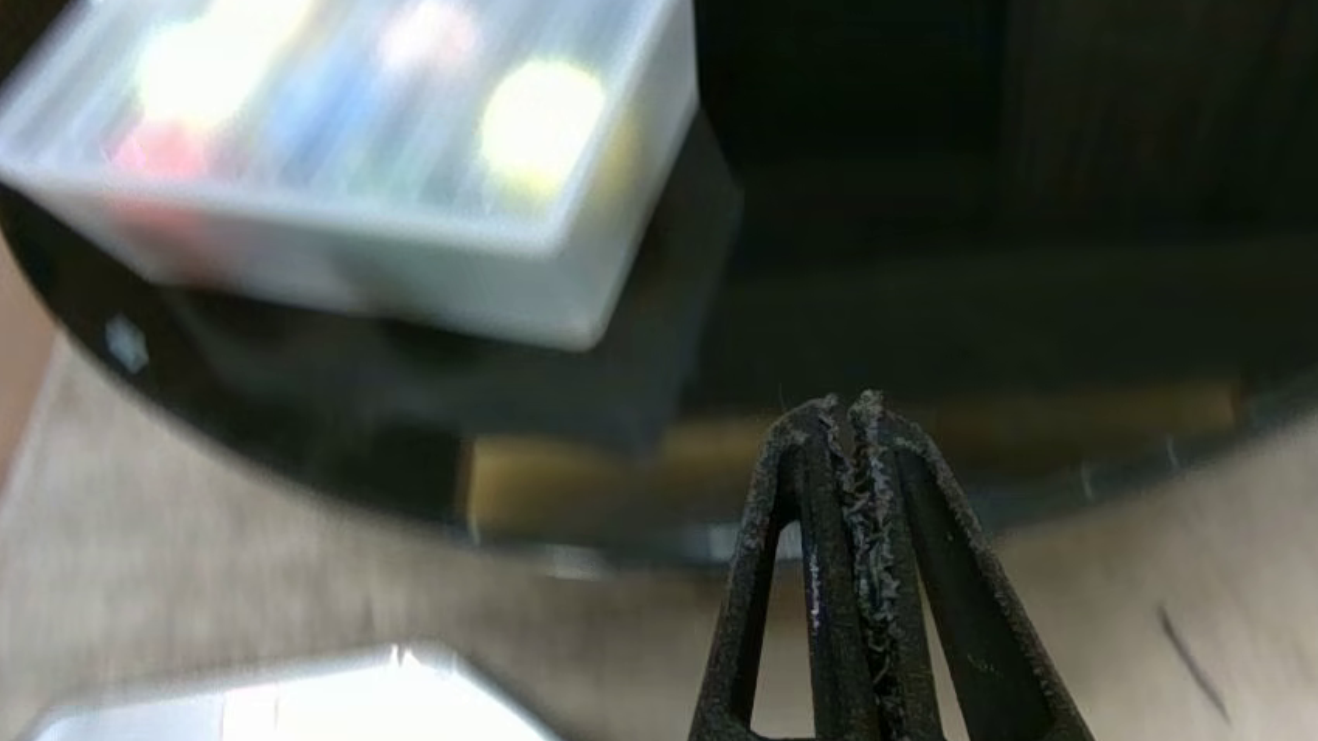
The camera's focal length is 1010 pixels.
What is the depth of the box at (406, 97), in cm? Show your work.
Real size ≈ 28.3 cm
Opposite edges: (46, 38), (679, 142)
Size in pixels = √((679 − 46)² + (142 − 38)²) = 641 px
Depth = focal length × real size ÷ size in pixels = 1010 × 28.3 ÷ 641 = 44.6 cm
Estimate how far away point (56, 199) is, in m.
0.413
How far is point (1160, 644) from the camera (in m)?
0.731
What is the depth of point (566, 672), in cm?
82.8
